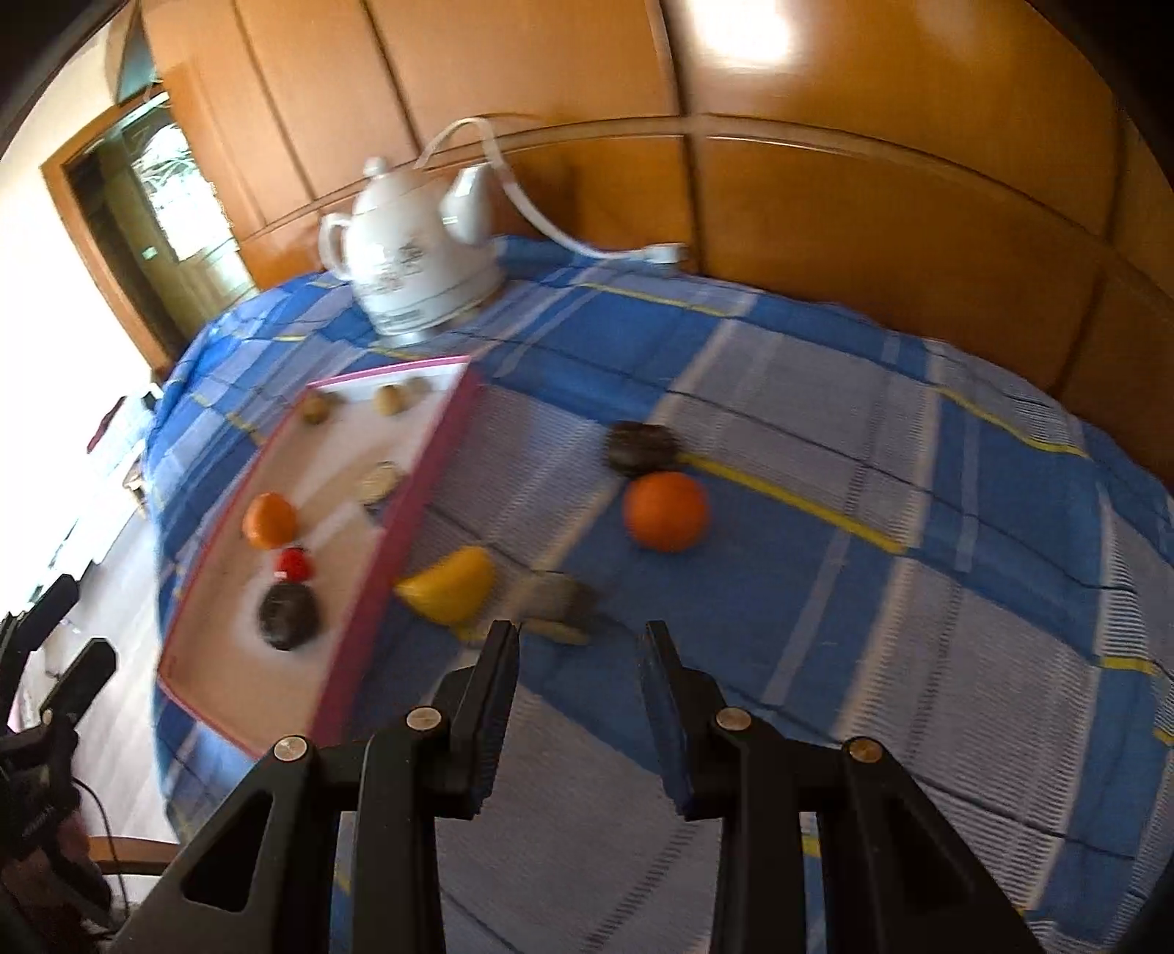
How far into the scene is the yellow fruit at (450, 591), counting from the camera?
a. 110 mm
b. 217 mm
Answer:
b
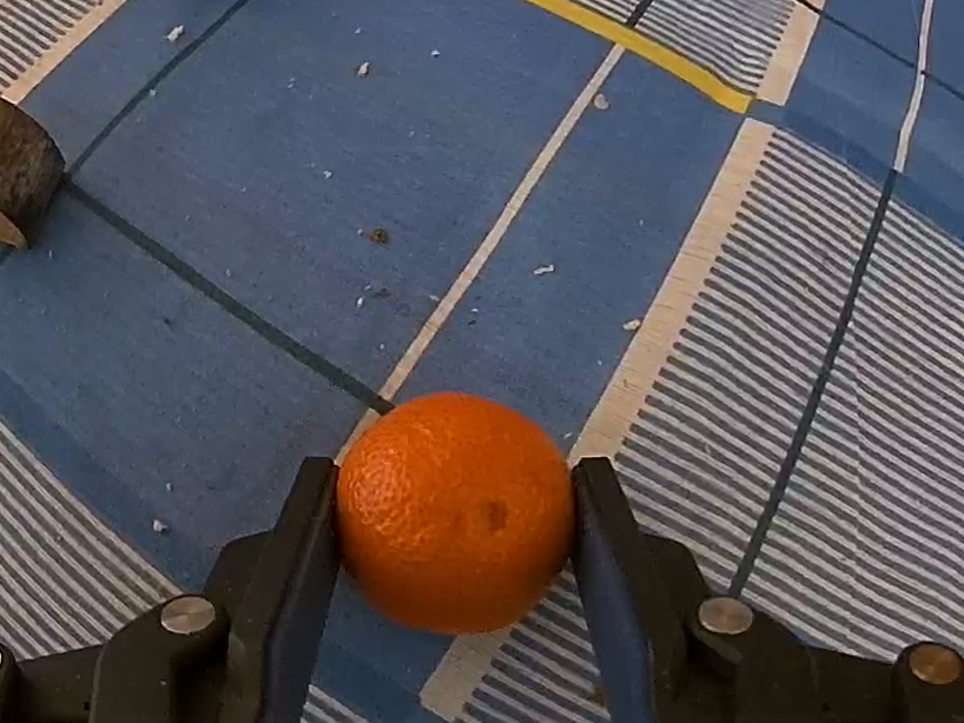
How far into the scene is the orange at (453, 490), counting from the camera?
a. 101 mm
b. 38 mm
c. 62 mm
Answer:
a
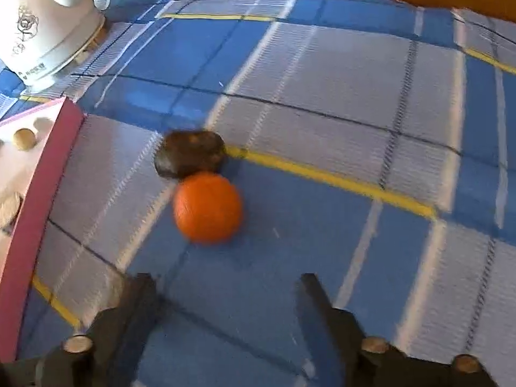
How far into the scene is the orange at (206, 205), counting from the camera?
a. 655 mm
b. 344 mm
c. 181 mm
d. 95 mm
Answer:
c
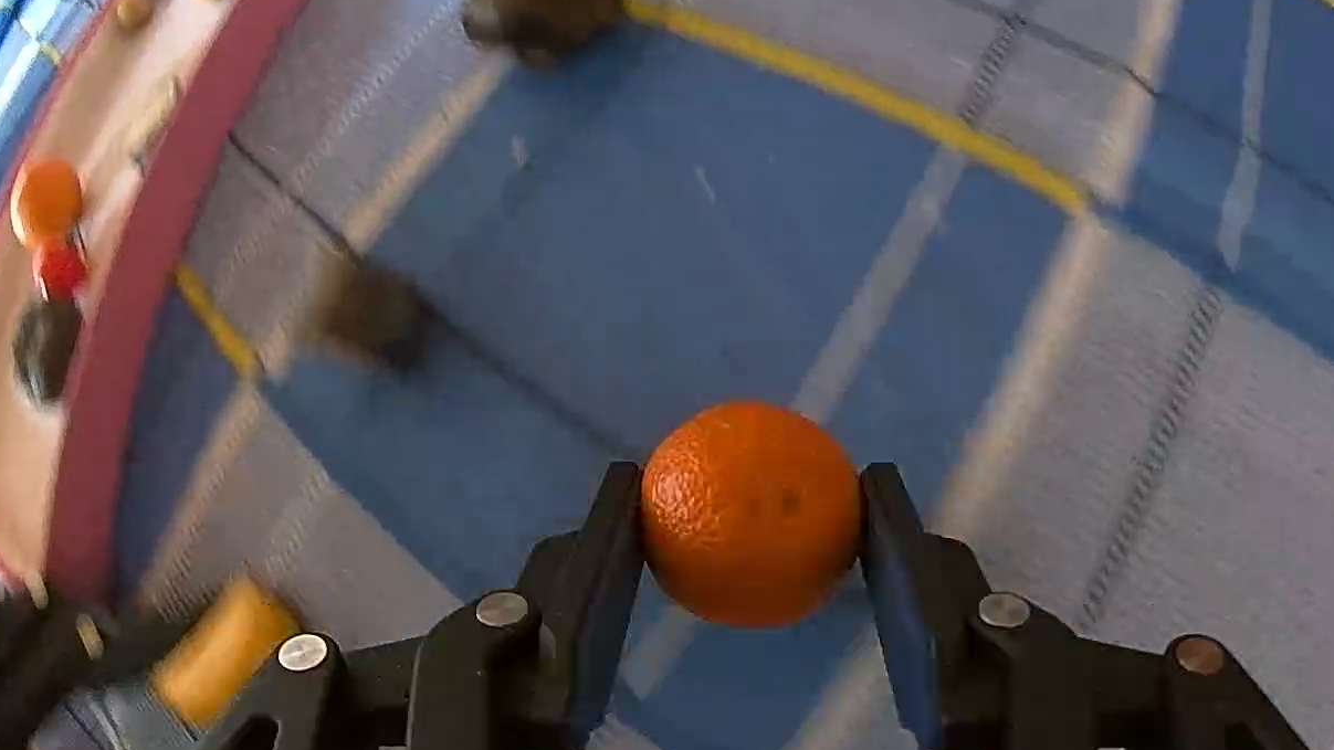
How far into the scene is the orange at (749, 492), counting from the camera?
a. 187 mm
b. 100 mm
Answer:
b
